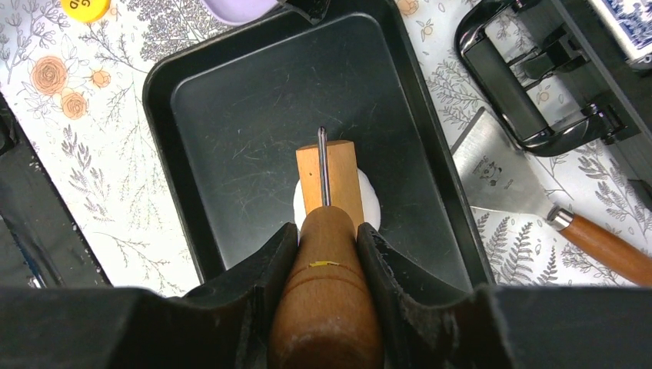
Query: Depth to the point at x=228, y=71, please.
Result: 31.5cm
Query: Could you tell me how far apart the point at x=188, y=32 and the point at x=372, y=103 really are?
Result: 19.1cm
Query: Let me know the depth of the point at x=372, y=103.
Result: 30.3cm
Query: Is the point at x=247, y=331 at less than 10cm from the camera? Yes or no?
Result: yes
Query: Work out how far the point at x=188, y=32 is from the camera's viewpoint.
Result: 31.9cm
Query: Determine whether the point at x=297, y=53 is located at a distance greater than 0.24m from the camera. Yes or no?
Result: yes
